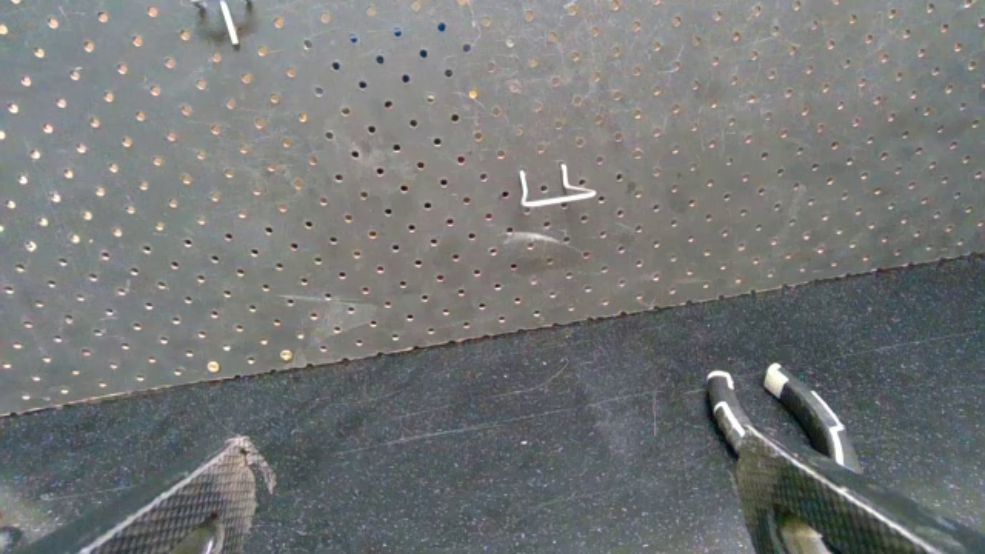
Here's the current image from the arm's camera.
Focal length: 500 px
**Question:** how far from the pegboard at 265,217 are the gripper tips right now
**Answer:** 27.2 centimetres

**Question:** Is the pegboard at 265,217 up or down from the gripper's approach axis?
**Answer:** down

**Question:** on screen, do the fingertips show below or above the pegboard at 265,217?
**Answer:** below

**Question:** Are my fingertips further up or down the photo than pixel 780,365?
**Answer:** down

